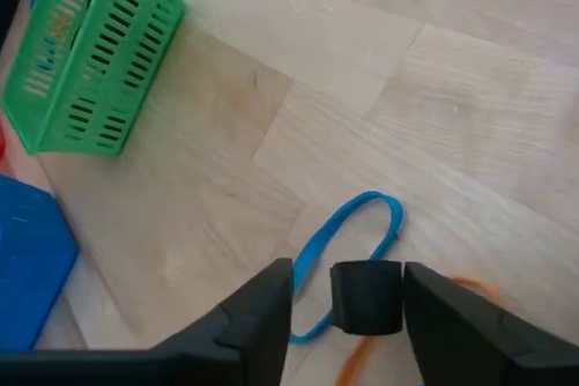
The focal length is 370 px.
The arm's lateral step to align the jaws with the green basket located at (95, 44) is 14.8 cm to the left.
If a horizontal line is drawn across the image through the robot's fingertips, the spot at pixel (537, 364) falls below it.
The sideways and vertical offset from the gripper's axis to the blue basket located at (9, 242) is 21.9 cm to the left and 5.3 cm down.
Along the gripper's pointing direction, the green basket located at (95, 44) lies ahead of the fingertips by 15.6 cm.
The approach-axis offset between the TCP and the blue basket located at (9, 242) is 13.2 cm.
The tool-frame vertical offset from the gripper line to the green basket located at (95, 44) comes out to 7.2 cm up.
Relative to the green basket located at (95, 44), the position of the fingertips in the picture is lower.
